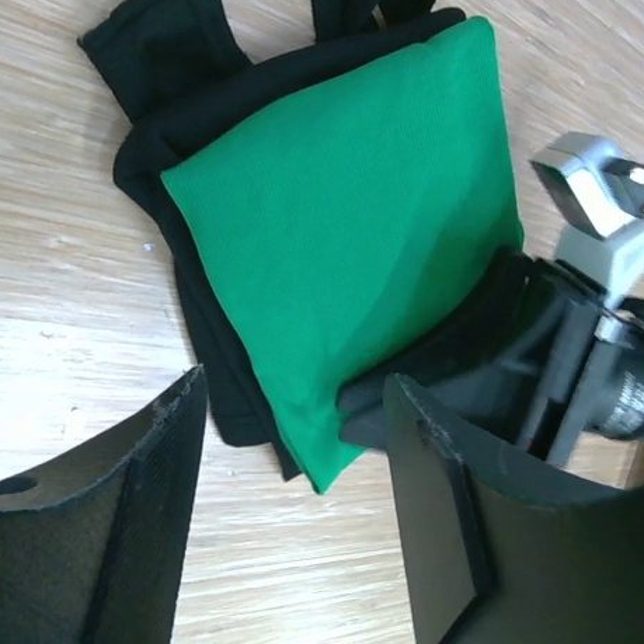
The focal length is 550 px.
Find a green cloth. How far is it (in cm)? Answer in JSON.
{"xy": [352, 209], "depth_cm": 23.7}
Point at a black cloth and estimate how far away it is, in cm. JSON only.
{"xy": [184, 124], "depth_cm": 22.1}
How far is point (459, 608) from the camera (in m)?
0.08
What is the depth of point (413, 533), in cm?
11.3
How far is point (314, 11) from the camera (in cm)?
26.4
